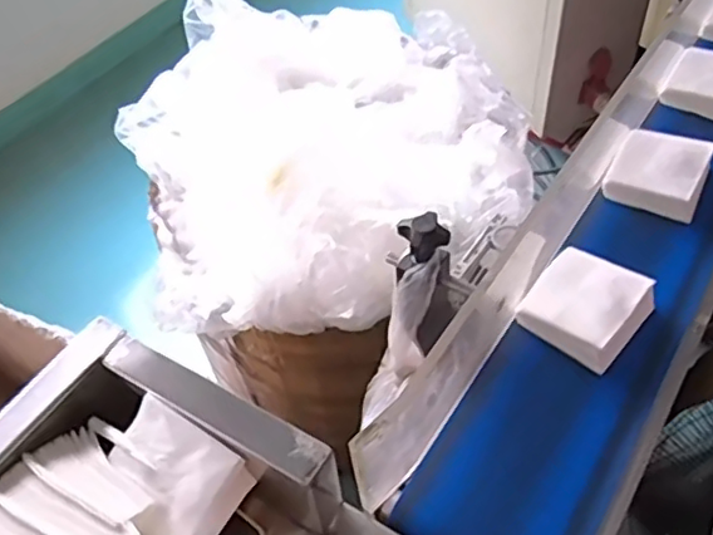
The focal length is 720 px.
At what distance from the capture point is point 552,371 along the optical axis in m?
0.651

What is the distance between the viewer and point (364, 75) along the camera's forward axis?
1.338 m

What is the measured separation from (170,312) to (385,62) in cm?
61.2

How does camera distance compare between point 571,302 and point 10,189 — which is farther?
point 10,189

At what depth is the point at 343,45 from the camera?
52.06 inches

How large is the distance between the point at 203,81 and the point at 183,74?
0.123 ft

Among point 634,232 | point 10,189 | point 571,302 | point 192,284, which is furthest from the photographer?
point 10,189

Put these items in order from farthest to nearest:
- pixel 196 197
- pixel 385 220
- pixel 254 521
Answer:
1. pixel 196 197
2. pixel 385 220
3. pixel 254 521

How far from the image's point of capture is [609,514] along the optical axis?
1.843 feet

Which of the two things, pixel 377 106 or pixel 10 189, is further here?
pixel 10 189

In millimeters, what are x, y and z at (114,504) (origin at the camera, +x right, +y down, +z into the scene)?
(-169, 165, 508)

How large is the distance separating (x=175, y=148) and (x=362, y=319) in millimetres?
500

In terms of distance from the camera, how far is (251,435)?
511 mm

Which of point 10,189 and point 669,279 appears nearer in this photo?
point 669,279

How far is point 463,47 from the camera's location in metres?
1.302

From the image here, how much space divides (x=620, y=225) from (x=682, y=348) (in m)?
0.159

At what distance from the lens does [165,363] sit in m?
0.554

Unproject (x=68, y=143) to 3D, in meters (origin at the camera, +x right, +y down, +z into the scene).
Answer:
(-1.082, -0.465, 2.736)

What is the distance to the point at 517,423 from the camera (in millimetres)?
634

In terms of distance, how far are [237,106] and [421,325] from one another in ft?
2.076

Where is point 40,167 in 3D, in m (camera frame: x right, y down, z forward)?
(-1.177, -0.372, 2.718)

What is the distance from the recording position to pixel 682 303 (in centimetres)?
68.9

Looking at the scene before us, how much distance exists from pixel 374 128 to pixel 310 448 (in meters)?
0.741
